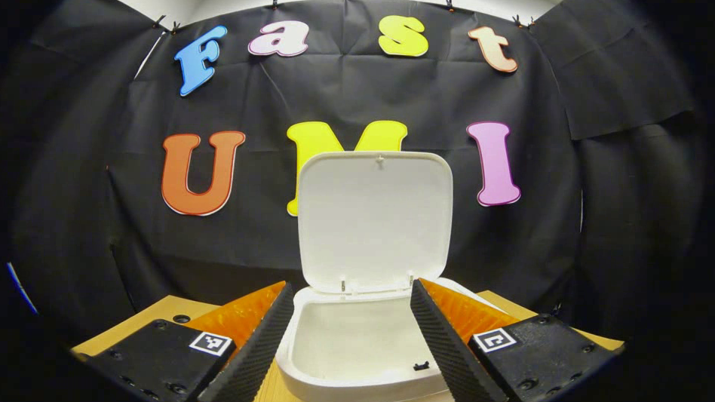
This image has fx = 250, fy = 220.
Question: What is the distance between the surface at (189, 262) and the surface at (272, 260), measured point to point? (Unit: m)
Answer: 0.274 meters

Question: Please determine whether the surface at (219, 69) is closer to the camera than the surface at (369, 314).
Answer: No

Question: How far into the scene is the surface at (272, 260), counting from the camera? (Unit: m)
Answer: 0.600 meters

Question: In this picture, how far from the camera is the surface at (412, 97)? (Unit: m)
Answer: 0.649 meters

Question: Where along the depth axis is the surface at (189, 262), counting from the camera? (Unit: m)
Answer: 0.569 meters

